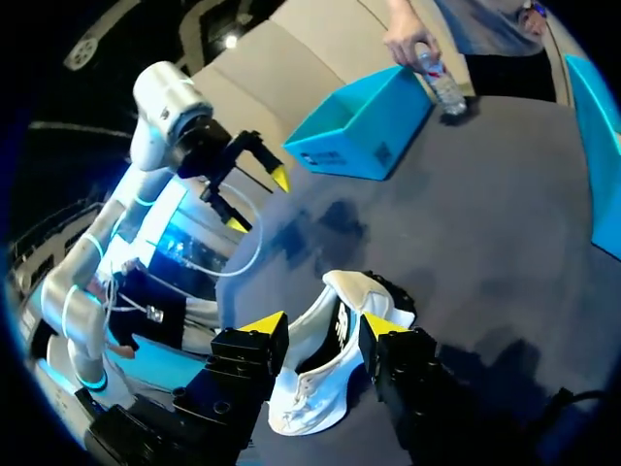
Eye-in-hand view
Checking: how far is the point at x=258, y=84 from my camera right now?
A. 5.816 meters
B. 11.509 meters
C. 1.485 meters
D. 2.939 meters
C. 1.485 meters
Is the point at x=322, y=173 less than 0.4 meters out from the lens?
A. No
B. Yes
A. No
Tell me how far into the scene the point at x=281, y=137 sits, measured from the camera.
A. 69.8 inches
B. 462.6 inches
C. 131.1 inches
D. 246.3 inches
A. 69.8 inches
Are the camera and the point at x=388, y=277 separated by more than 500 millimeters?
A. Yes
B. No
B. No
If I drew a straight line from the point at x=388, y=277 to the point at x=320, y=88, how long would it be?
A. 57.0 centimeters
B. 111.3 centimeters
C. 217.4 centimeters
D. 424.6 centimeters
C. 217.4 centimeters
